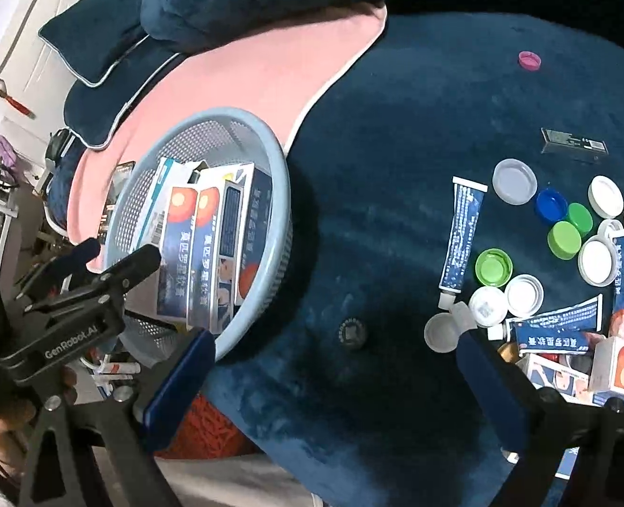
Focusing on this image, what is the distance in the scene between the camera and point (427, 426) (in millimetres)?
184

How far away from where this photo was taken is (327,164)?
28.5 cm

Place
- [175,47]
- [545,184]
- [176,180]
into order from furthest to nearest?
1. [175,47]
2. [176,180]
3. [545,184]

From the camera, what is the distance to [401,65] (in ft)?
0.970

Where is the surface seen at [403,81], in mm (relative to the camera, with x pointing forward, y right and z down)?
(287, 104, -204)

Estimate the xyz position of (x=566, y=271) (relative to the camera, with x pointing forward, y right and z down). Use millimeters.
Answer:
(163, 199, 14)

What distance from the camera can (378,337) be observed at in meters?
0.221

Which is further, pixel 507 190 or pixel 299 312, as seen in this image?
pixel 299 312

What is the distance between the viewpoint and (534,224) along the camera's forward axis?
7.24 inches

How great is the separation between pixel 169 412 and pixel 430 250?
0.693 feet

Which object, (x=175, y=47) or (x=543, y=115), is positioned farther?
(x=175, y=47)

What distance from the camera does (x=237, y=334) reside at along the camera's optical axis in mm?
191

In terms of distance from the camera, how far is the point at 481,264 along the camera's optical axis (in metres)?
0.195

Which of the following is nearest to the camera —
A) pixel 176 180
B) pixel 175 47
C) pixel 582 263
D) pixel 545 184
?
pixel 582 263

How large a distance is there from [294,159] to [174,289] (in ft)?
0.593

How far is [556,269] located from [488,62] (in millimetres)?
264

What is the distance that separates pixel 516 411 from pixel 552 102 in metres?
0.331

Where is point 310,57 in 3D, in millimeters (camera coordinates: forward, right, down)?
(356, -7, -285)

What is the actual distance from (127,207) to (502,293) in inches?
15.76

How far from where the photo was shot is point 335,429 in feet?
0.697

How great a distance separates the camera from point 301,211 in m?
0.281

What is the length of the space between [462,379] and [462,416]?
1.20 inches

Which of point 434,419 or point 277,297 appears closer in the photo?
point 434,419
